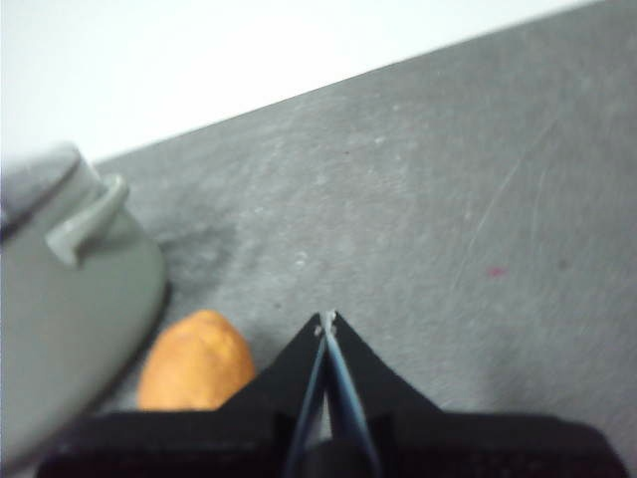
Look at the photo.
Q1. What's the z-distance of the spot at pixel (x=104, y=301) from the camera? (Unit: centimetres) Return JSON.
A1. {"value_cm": 31.1}

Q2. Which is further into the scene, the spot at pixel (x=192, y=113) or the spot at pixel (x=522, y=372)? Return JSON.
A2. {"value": "spot at pixel (x=192, y=113)"}

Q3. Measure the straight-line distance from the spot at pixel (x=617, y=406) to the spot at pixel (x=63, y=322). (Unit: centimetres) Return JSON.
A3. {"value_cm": 31.1}

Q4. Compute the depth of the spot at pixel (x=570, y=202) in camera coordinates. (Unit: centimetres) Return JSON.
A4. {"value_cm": 31.1}

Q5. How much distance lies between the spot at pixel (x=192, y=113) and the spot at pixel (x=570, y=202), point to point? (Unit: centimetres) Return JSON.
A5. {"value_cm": 70.3}

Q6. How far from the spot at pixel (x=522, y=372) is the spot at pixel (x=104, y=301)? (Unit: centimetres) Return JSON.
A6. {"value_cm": 26.7}

